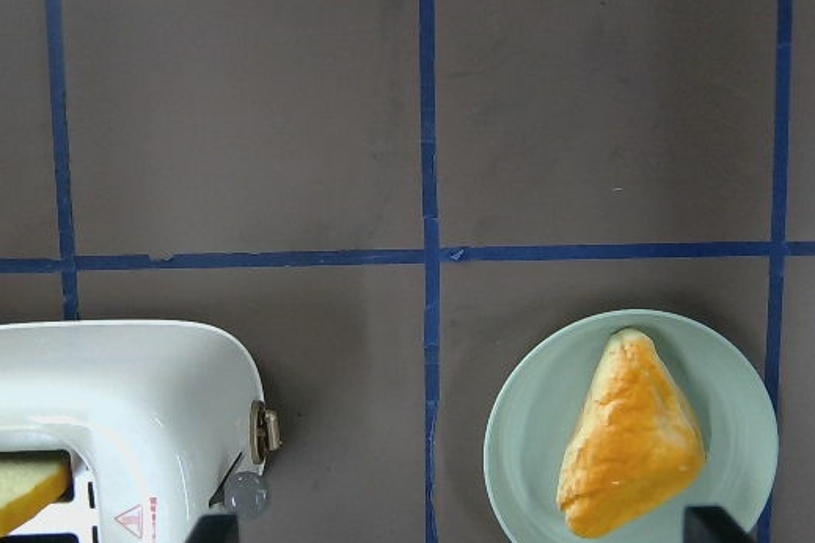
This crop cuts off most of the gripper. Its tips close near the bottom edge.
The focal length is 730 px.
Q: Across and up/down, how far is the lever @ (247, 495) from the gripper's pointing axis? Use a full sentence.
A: In gripper coordinates, pointing the fingers straight at the lever @ (247, 495) calls for a shift of 9.0 centimeters to the left and 7.7 centimeters down.
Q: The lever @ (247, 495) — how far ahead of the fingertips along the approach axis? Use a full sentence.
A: Moving straight along its axis, the tool tip reaches the level of the lever @ (247, 495) after 19.9 centimeters.
